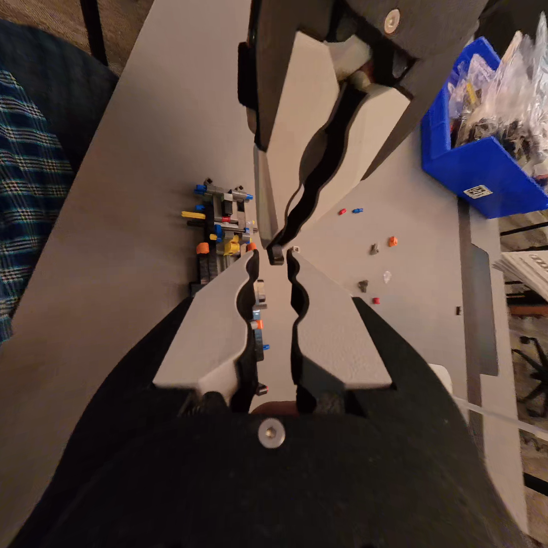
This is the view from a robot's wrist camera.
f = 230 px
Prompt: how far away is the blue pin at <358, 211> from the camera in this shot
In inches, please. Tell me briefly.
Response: Maybe 12.7 inches.

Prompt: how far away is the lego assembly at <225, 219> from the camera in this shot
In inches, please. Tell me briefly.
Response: Maybe 8.8 inches.

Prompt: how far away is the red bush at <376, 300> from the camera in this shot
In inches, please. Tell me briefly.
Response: Maybe 12.2 inches.

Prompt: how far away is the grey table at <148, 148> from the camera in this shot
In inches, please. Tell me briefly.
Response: Maybe 8.2 inches.

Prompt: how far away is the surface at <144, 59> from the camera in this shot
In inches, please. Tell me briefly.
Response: Maybe 8.6 inches.

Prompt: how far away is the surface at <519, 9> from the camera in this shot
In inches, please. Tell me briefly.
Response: Maybe 33.6 inches.

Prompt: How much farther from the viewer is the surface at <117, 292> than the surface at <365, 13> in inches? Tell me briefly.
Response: About 4.0 inches.

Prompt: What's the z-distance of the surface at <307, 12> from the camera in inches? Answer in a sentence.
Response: The surface at <307, 12> sits about 3.1 inches away.

